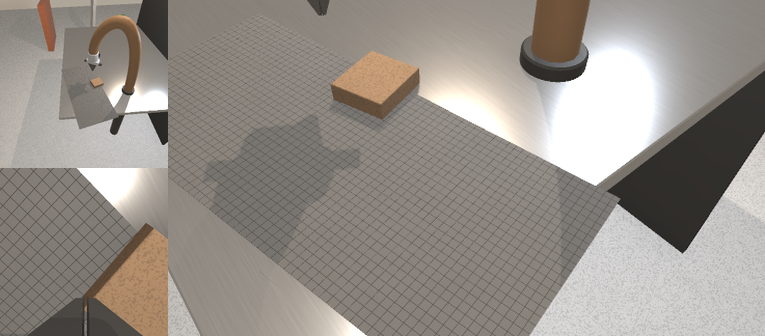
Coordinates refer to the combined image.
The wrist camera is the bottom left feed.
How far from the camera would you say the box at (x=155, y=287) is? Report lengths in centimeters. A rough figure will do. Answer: 18 cm
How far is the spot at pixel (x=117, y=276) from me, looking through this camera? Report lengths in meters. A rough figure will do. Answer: 0.17 m
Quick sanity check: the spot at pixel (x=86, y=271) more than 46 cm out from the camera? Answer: no
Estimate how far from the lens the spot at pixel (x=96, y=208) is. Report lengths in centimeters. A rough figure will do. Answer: 18 cm
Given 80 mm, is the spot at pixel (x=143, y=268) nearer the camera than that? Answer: no
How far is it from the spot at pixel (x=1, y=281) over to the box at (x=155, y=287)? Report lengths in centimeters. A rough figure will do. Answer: 13 cm
